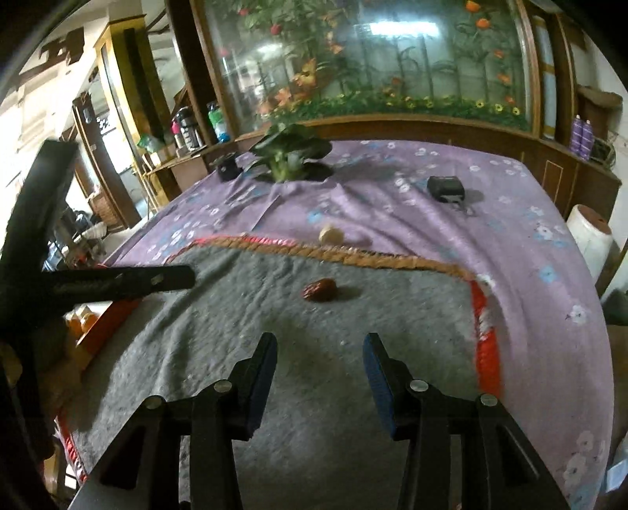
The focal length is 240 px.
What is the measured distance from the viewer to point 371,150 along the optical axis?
507mm

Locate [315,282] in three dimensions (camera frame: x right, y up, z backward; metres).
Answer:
(-0.001, -0.003, -0.214)

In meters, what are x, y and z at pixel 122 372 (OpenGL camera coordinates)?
(-0.213, -0.102, -0.187)

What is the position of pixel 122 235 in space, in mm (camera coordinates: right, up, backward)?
(-2976, 662, -2798)

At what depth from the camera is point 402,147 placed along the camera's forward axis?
0.49 metres

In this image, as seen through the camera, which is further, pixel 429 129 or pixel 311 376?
pixel 429 129

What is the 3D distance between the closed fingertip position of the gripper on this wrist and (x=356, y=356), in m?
0.05

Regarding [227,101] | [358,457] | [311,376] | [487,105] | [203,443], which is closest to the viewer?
[203,443]

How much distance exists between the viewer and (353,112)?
1.06m

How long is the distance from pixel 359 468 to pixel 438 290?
15.0 cm

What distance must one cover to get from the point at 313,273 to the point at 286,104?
135.3 cm

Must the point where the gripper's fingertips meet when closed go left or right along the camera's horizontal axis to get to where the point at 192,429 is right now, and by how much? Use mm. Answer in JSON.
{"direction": "left", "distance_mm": 37}

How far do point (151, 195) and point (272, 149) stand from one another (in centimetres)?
217.2

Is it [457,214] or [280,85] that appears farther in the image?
[280,85]

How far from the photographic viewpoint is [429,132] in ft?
3.12

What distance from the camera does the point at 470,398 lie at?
4.82 inches

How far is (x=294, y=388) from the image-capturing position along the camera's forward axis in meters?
0.16

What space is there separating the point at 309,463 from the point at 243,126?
1.71 metres

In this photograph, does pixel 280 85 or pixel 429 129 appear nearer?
pixel 429 129

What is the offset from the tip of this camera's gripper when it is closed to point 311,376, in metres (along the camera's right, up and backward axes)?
(-0.005, -0.034, -0.037)

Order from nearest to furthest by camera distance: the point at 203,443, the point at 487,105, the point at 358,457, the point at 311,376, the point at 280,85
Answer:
the point at 203,443, the point at 358,457, the point at 311,376, the point at 487,105, the point at 280,85

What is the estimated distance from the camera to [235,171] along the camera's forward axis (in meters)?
0.55

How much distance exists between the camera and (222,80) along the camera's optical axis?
3.570 feet

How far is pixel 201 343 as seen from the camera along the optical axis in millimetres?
205

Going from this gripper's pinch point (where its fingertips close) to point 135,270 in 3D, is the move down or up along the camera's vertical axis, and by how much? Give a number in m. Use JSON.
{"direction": "up", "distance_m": 0.041}

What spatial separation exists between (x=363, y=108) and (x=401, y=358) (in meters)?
1.31

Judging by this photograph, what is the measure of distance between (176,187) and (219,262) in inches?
86.53
